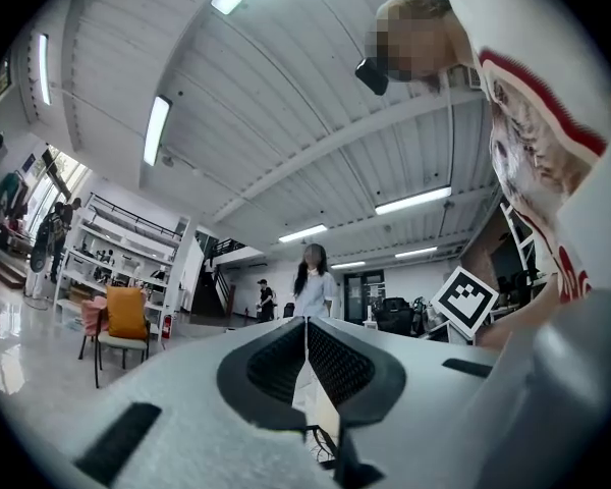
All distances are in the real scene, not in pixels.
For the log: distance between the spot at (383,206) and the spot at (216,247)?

Around 709.5 cm, point to point.

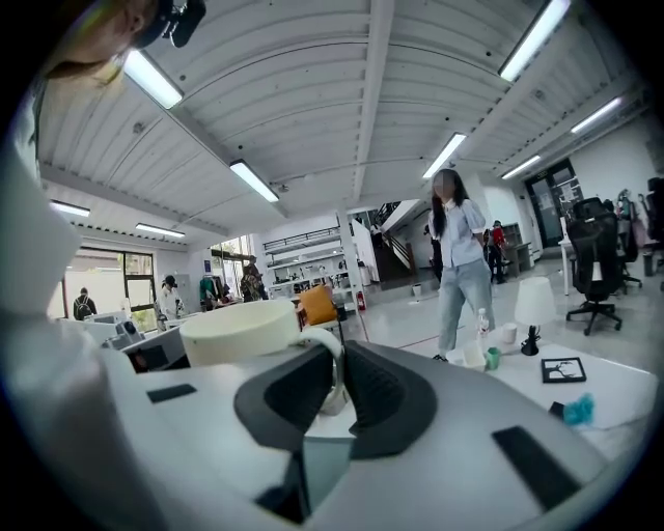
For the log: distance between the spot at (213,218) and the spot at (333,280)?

Around 343.4 cm, point to point.

